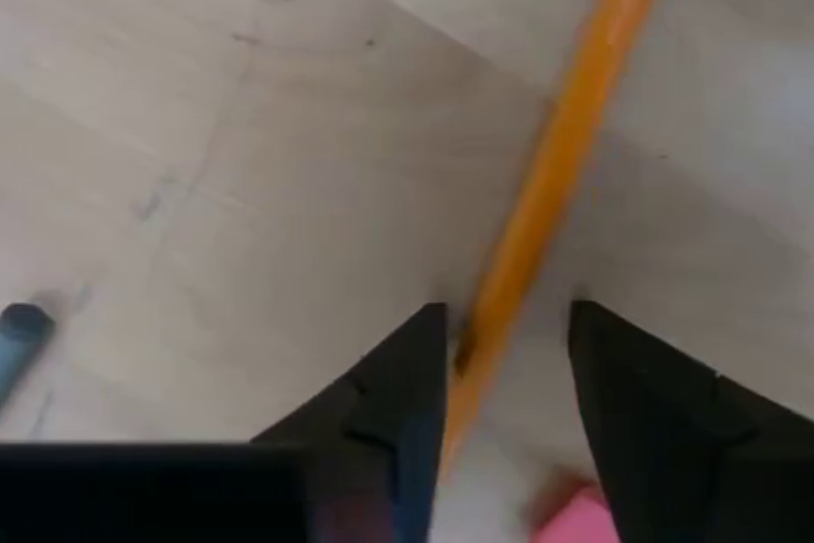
left or right for the orange pencil located at (613, 25)
Right.

left or right for the pink eraser located at (577, 518)
Right.

As the gripper's camera sees it, which way, up or down, to aim at the pink eraser located at (577, 518)?
Down.

Which way in the onboard image, up or down, gets the tool pointing at the orange pencil located at (613, 25)?
Up.

